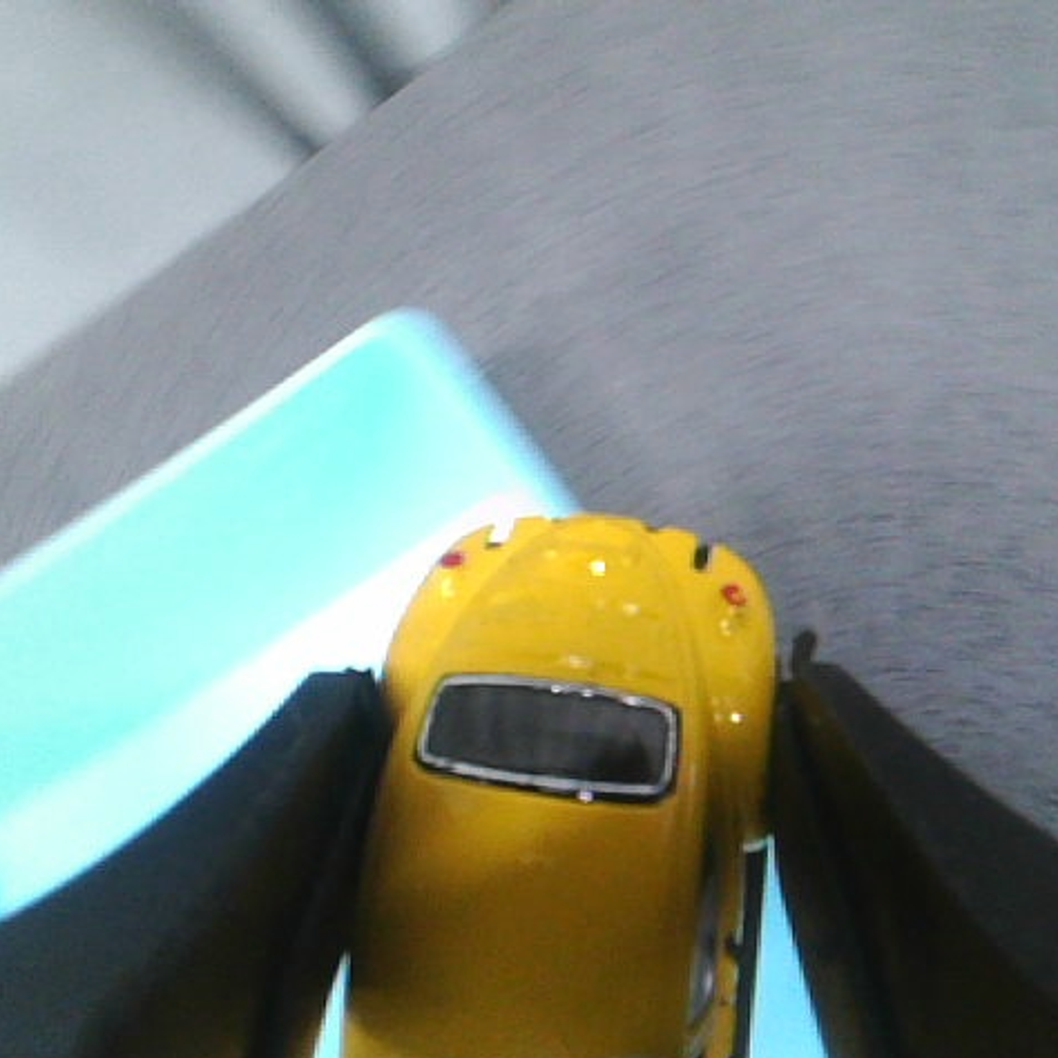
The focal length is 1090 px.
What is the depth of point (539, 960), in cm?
9.8
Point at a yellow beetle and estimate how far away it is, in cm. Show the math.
Pixel: (581, 675)
Edge pixels: (383, 782), (764, 827)
Apparent size = sqrt((764 - 383)**2 + (827 - 782)**2) = 384 px
True size ~ 4.0 cm
Depth = focal length * true size / apparent size = 1090 * 4.0 / 384 = 11.4 cm
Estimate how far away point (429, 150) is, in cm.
45.6
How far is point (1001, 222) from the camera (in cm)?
37.4
